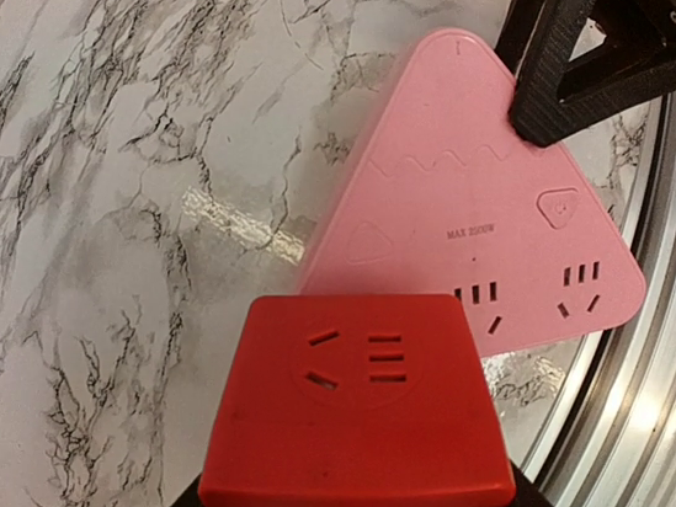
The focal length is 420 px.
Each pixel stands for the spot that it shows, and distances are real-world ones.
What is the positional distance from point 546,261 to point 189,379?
0.526ft

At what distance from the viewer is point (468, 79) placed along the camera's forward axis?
0.11m

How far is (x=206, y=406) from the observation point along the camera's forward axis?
7.04 inches

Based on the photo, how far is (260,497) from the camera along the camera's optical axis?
0.06 metres

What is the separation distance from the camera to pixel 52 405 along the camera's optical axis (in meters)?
0.18

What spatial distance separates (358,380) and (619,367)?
0.529ft

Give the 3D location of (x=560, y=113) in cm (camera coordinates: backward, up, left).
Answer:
(-10.6, 4.2, -6.5)

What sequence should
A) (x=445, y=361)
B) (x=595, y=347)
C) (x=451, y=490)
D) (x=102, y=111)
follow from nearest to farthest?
(x=451, y=490), (x=445, y=361), (x=595, y=347), (x=102, y=111)

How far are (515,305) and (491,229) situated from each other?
30 millimetres

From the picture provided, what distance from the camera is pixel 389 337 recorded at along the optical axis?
0.319ft

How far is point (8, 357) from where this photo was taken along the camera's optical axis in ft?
0.62

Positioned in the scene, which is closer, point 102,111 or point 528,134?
point 528,134

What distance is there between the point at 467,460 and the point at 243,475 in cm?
4.0

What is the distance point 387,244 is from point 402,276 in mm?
12

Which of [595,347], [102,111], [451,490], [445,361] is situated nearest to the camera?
[451,490]

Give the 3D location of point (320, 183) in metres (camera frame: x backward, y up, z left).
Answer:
(-0.190, 0.032, 0.008)

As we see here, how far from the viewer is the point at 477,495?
61mm

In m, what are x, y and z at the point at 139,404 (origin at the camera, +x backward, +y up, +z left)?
(-0.181, -0.074, 0.098)

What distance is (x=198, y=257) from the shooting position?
18.9 centimetres

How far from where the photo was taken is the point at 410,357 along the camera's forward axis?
9.0 cm

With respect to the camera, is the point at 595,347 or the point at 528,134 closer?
the point at 528,134

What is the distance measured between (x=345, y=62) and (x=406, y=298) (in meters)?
0.14

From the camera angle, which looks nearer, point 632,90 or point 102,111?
point 632,90
